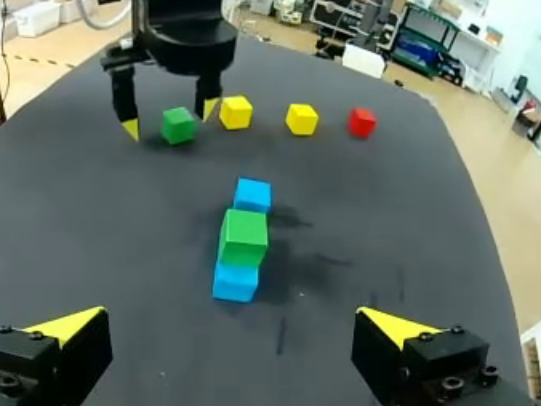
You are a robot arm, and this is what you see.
Someone behind the camera has a finger on the red cube @ x=359, y=122. Should I tell them to slide it right or left to reach the blue cube @ x=253, y=197?
left
Looking from the camera, where would a wedge on the red cube @ x=359, y=122 stop it from drifting sideways into the green cube @ x=242, y=234, left or right?
left
Which direction should the yellow cube @ x=303, y=119 be pushed, toward the camera or away from the camera, so it ends up the same distance from the lens as the green cube @ x=242, y=234?
toward the camera
If this image loads line by line from the bottom up, which of the red cube @ x=359, y=122 or the blue cube @ x=253, y=197 appears on screen first?
the blue cube
